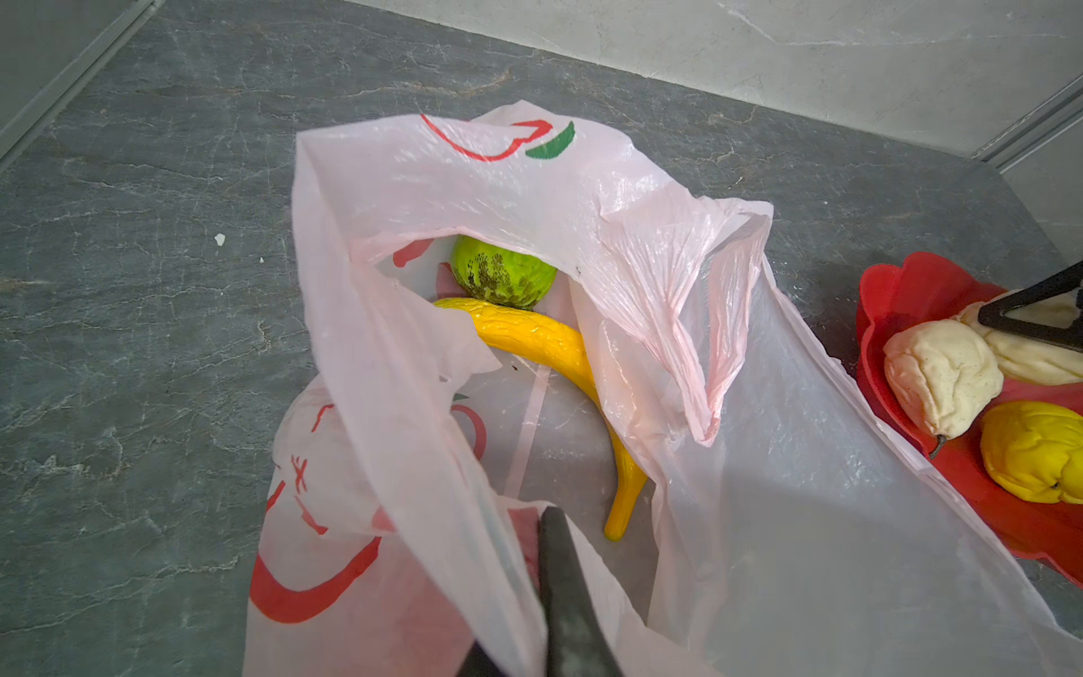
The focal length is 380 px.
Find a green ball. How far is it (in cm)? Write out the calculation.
Pixel: (505, 278)
Opposite edges: (450, 260), (548, 290)
Size in the image = sqrt((548 - 450)^2 + (290 - 260)^2) = 102 px
Actual size ≈ 7.1 cm
Distance from the camera = focal length * actual size / size in the image = 380 * 7.1 / 102 = 26.5 cm
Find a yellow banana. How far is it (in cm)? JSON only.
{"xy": [528, 334], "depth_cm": 25.3}
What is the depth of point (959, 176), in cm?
54.9
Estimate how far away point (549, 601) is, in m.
0.068
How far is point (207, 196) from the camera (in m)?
0.290
